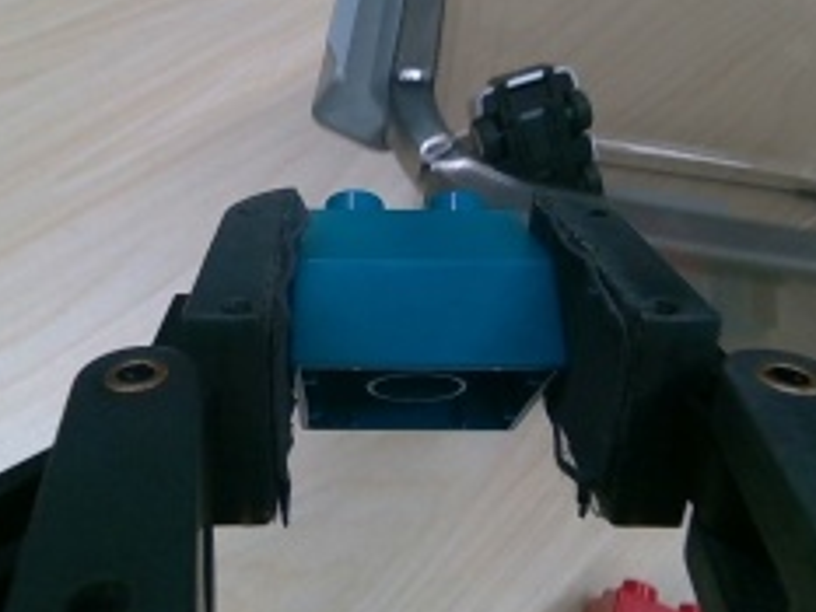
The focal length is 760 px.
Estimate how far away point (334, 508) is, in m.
0.24
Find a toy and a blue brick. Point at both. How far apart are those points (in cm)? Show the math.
Toy: at (534, 120), depth ~ 27.9 cm
Blue brick: at (422, 309), depth ~ 9.3 cm
Difference across the image ~ 7.6 cm
Depth difference = 27.9 - 9.3 = 18.6 cm
Distance = sqrt(difference across the image**2 + depth difference**2) = sqrt(7.6**2 + 18.6**2) = 20.1 cm
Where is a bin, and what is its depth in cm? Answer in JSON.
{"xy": [730, 96], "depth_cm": 34.0}
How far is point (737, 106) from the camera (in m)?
0.35
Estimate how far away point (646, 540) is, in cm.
24.1
